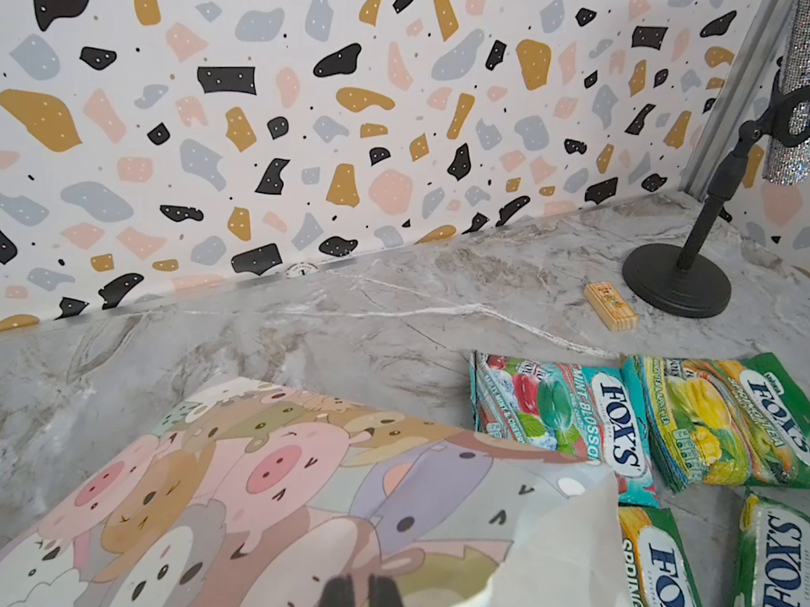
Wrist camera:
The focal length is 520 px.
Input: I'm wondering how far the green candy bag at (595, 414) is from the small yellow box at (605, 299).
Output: roughly 7.1 in
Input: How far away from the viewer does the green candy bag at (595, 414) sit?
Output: roughly 17.4 in
